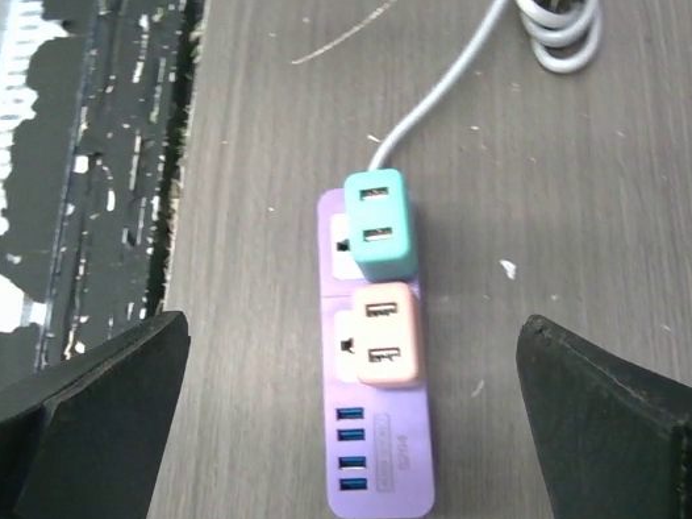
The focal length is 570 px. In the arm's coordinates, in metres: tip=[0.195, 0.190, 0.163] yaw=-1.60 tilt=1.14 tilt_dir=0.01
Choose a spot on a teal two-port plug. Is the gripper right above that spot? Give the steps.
Teal two-port plug: at (375, 192)
Where the gripper would land: (369, 356)
Gap right in the picture ≈ 0.004 m
Gap up in the picture ≈ 0.068 m
Picture right, in the arm's axes = (cos(yaw), sin(yaw)) = (cos(-1.60), sin(-1.60)) = (-0.029, -1.000)
Picture up, in the arm's axes = (-sin(yaw), cos(yaw)) = (1.000, -0.029)
Move = gap right · picture right + gap up · picture up = 0.004 · (-0.029, -1.000) + 0.068 · (1.000, -0.029) = (0.068, -0.006) m
Target = tip + move = (0.195, 0.190) + (0.068, -0.006) = (0.263, 0.184) m
Length of the move = √(0.068² + (-0.006)²) = 0.068 m
Lined up (within 0.02 m)? 0.068 ≥ 0.02, so no
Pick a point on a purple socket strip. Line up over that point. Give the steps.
Purple socket strip: at (379, 465)
Where the gripper would land: (369, 356)
Gap right in the picture ≈ 0.001 m
Gap up in the picture ≈ -0.045 m
Picture right, in the arm's axes = (cos(yaw), sin(yaw)) = (cos(-1.60), sin(-1.60)) = (-0.029, -1.000)
Picture up, in the arm's axes = (-sin(yaw), cos(yaw)) = (1.000, -0.029)
Move = gap right · picture right + gap up · picture up = 0.001 · (-0.029, -1.000) + (-0.045) · (1.000, -0.029) = (-0.045, 0.000) m
Target = tip + move = (0.195, 0.190) + (-0.045, 0.000) = (0.150, 0.190) m
Length of the move = √((-0.045)² + 0.000²) = 0.045 m
Lined up to begin with (within 0.02 m)? 0.045 ≥ 0.02, so no
